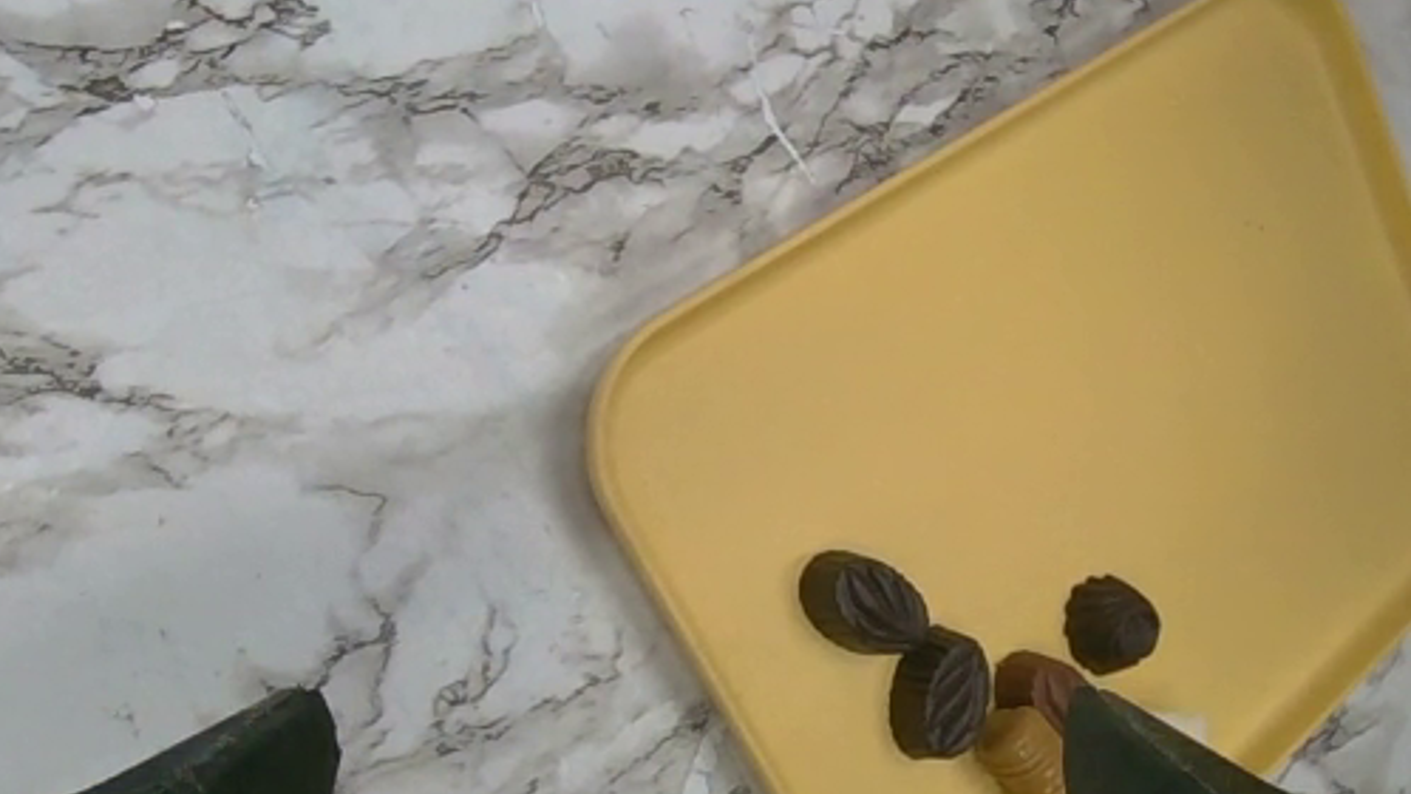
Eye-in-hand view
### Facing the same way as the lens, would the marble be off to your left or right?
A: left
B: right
A

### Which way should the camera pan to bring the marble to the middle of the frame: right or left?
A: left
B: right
A

